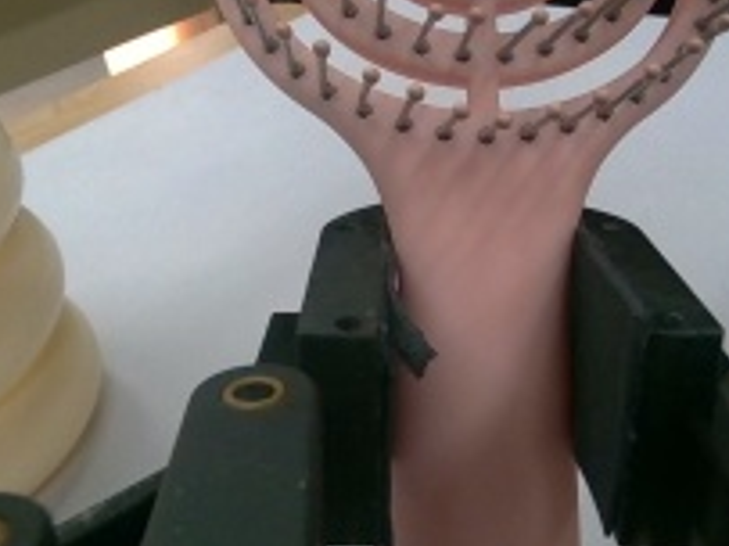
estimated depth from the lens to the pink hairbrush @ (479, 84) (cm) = 8.7
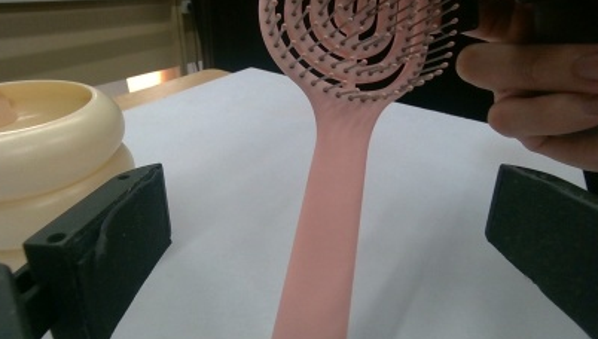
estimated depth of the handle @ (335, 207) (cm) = 12.3
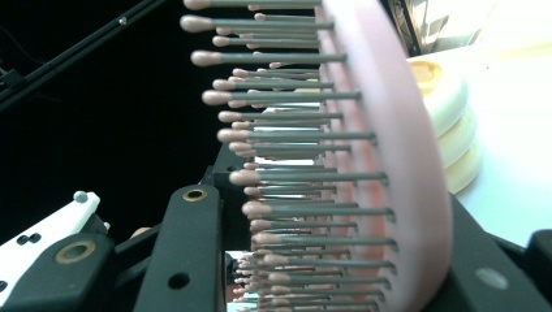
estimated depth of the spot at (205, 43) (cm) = 113.7
